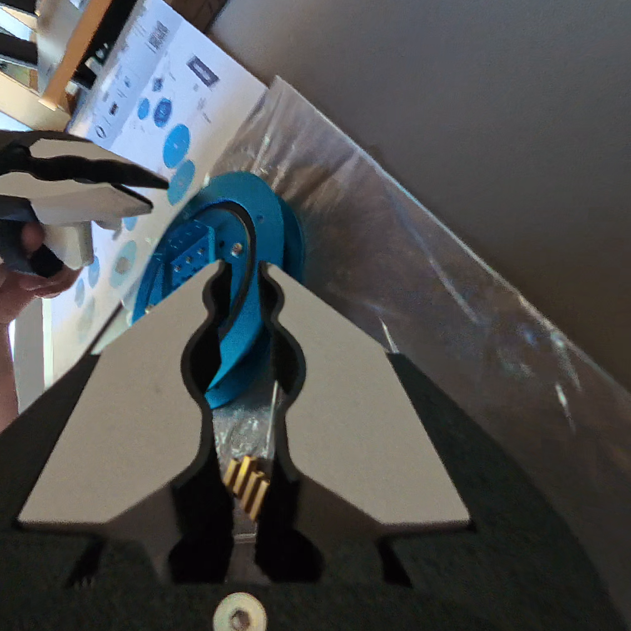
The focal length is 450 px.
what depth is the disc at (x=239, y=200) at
About 0.213 m
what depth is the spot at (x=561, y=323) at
About 0.129 m
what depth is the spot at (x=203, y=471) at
About 0.069 m
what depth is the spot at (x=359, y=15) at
About 0.228 m
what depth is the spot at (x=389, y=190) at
About 0.181 m
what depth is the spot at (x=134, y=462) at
About 0.068 m
